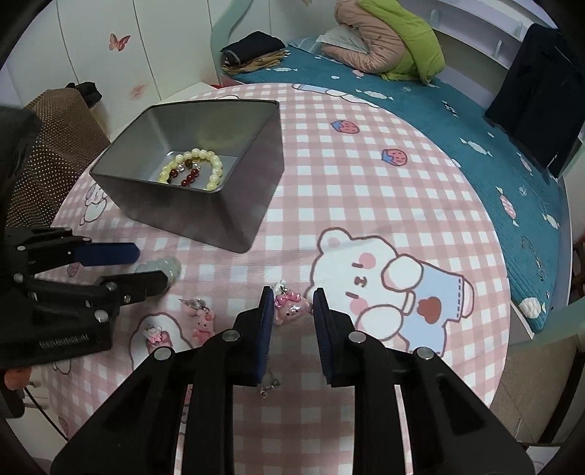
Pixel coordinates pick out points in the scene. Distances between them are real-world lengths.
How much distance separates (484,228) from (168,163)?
1.046 ft

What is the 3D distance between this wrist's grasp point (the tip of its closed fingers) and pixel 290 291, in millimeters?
17

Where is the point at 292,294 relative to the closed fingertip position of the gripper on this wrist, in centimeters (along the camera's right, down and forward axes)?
(-0.1, 0.1, 1.6)

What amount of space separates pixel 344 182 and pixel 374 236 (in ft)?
0.19

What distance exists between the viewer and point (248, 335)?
0.252 feet

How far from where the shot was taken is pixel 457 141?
2.155 ft

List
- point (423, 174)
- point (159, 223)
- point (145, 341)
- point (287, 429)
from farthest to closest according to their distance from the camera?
point (423, 174)
point (159, 223)
point (145, 341)
point (287, 429)

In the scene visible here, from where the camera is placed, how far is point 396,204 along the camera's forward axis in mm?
177

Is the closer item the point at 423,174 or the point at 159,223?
the point at 159,223

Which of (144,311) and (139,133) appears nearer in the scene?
(144,311)

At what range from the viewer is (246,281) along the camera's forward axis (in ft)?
0.49

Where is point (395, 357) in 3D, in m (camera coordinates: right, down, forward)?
(0.035, 0.041, 0.064)

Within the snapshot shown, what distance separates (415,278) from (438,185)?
106 mm

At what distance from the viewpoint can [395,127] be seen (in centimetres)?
23.1

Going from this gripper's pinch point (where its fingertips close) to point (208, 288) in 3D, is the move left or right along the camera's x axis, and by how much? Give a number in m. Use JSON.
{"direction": "left", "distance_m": 0.060}

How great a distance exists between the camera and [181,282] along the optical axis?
151 mm

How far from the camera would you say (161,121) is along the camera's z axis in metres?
0.18

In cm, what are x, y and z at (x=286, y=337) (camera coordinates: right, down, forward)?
(-0.4, 6.2, 13.2)

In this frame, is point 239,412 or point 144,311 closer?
point 239,412

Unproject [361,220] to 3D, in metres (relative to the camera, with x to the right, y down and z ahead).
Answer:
(0.054, -0.014, 0.171)

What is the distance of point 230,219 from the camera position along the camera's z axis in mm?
124

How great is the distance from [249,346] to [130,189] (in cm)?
12.9

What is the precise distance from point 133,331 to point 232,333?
0.12m

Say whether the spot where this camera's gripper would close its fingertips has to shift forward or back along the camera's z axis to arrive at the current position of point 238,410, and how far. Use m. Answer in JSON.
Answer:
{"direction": "back", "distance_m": 0.021}

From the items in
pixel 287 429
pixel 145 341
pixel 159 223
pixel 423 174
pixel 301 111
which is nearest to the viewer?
pixel 287 429

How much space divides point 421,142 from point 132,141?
31.2 cm

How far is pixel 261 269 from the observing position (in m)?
0.15
